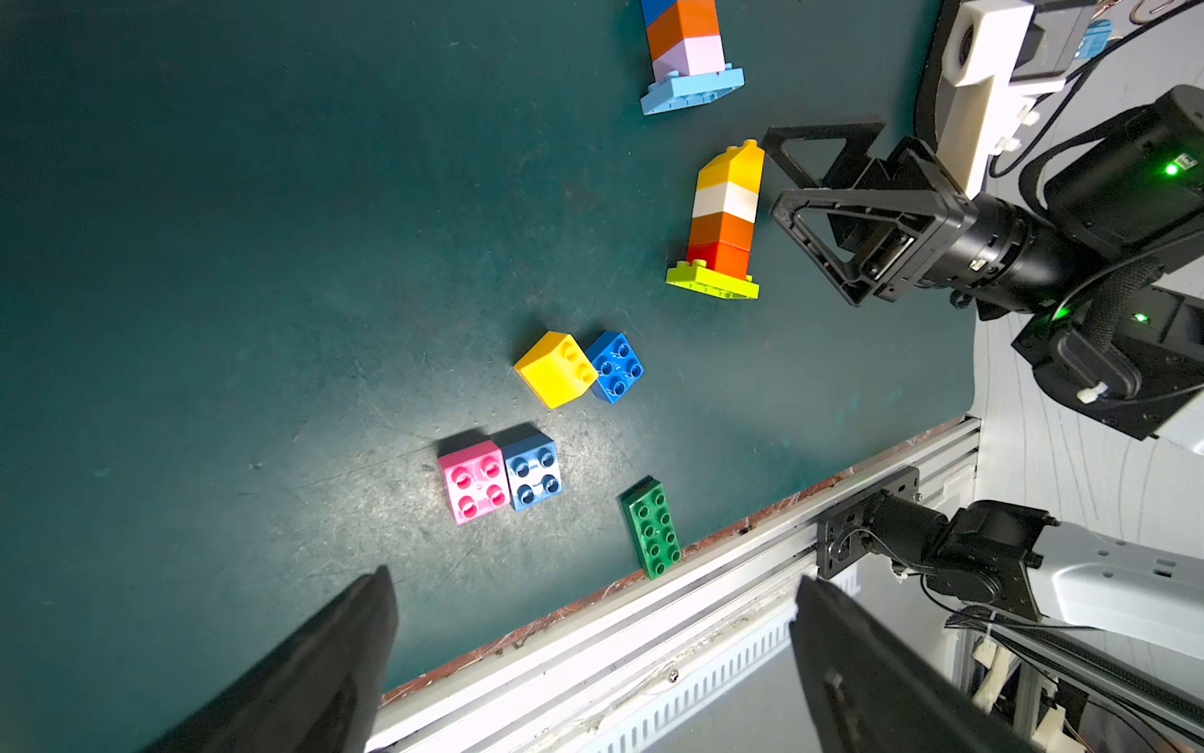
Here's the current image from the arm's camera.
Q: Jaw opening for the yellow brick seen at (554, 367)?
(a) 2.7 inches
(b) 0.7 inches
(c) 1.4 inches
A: (c)
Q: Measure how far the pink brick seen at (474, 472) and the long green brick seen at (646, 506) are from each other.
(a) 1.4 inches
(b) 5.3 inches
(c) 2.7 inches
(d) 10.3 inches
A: (b)
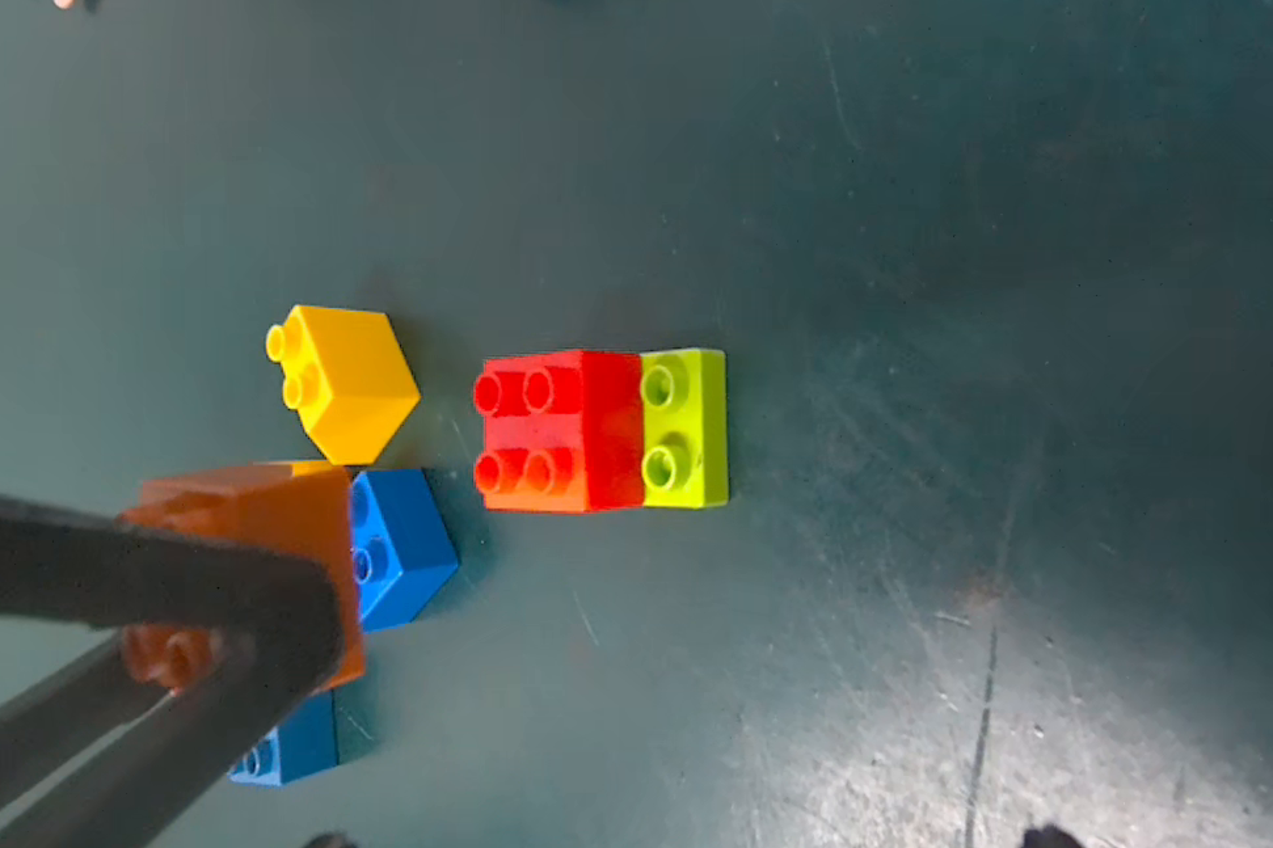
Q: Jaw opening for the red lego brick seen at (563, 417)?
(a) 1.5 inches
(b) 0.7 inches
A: (a)
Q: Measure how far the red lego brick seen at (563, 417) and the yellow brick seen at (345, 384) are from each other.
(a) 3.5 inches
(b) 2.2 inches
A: (a)
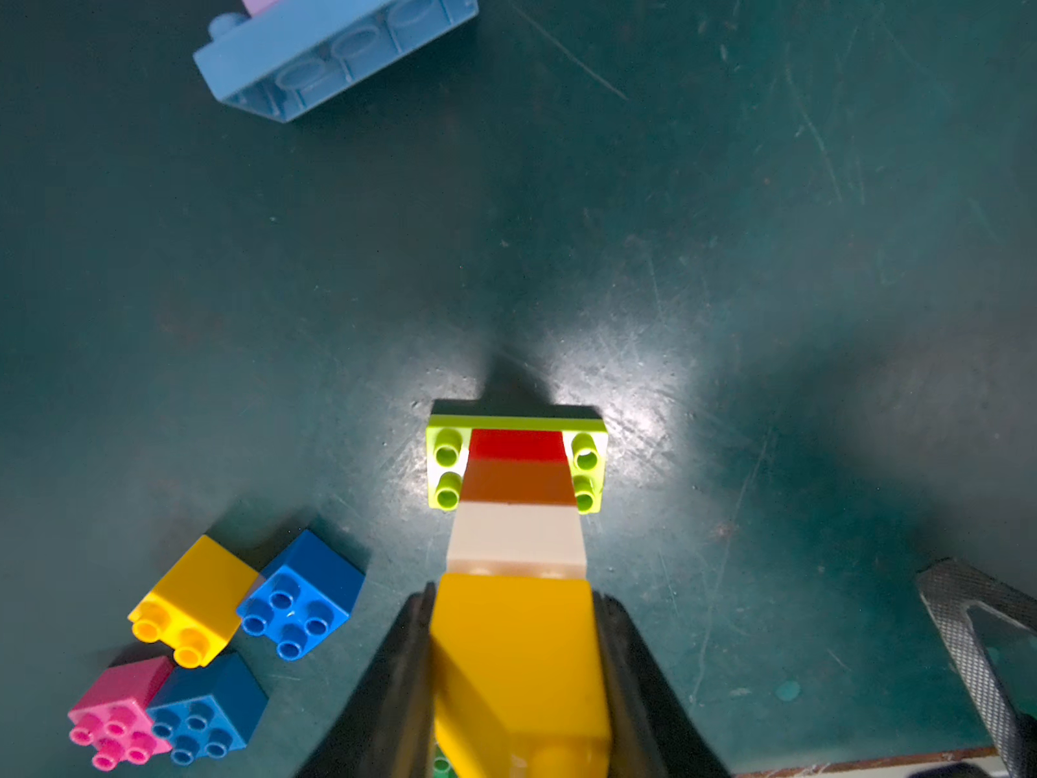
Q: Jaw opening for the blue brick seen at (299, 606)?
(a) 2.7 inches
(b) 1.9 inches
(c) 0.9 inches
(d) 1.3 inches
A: (d)
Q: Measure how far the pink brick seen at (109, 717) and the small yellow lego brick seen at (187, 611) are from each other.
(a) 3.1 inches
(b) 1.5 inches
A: (a)
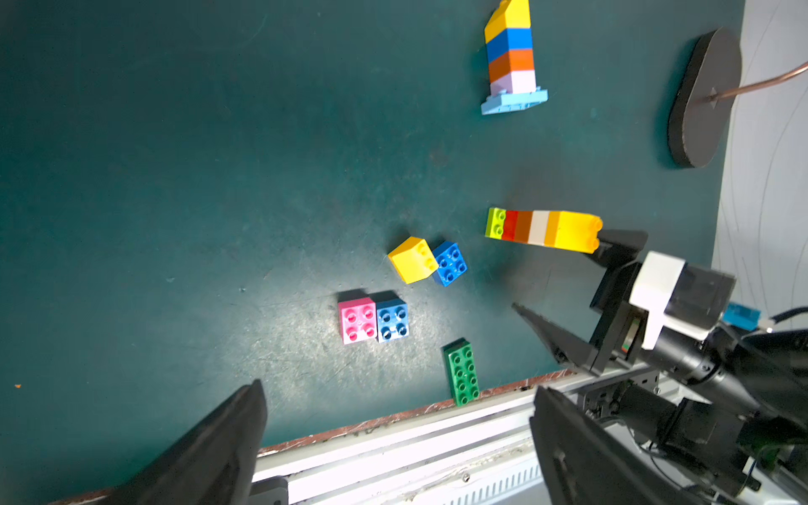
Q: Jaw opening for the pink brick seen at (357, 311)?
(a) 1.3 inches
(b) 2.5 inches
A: (a)
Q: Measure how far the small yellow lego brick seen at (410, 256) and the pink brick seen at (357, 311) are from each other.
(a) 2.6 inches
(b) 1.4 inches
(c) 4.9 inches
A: (a)
